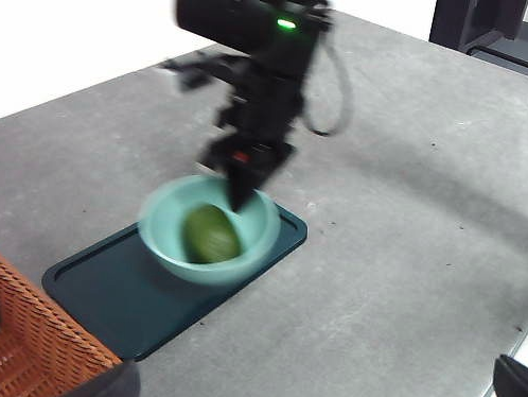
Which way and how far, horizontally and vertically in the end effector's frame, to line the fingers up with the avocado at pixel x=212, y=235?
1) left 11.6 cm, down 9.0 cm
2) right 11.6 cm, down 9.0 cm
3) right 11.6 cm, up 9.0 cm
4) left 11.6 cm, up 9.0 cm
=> 1
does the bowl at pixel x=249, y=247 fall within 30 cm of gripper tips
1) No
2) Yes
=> 1
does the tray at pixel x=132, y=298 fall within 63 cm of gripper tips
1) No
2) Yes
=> 2
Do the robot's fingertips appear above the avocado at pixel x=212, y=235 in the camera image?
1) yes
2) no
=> 2
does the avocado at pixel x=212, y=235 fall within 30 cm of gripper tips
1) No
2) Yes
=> 1
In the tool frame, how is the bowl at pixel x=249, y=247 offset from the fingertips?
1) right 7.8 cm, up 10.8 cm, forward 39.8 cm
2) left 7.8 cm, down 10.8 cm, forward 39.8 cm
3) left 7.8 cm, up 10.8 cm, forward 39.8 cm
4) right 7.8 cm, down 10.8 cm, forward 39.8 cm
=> 2
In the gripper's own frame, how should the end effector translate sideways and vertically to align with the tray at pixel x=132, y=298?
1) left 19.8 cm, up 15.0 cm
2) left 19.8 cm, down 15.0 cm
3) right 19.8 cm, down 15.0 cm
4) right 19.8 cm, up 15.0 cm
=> 2
